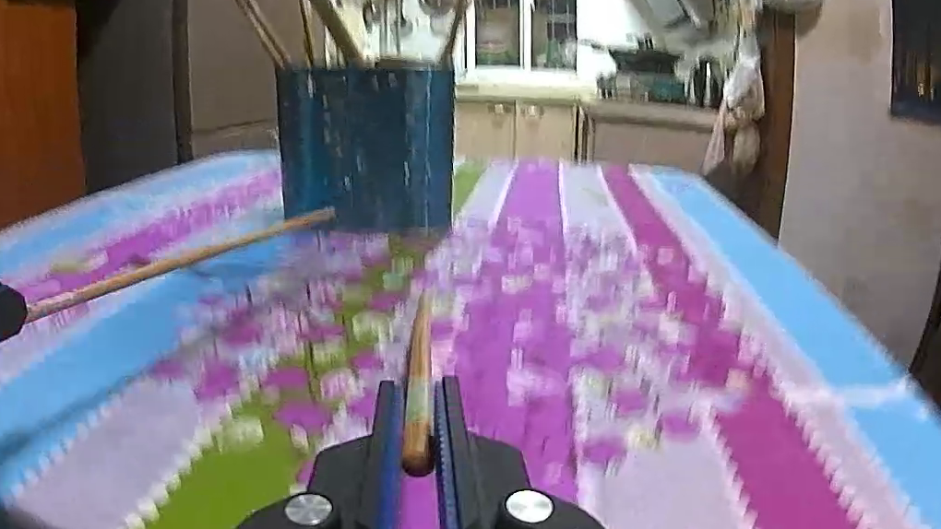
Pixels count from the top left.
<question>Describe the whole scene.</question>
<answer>A black gripper holds a wooden stick above a table covered in pink, purple, blue and green stripes with a floral pattern. A dark blue container with sticks in it stands on the table, and another stick reaches in from the left. Behind it is a kitchen area with cabinets, a counter and a window.</answer>
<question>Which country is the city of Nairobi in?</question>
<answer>Nairobi is in Kenya.</answer>
<question>Width of the thing at (367, 147) greater than 81 millimeters? Yes or no?</question>
<answer>Yes</answer>
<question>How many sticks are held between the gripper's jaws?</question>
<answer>Just one</answer>
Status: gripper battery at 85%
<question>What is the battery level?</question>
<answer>The gripper battery is at 85%.</answer>
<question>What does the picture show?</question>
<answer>A gripper holds a thin wooden stick over a table with a colourful striped, floral cover, with a dark blue container of sticks ahead.</answer>
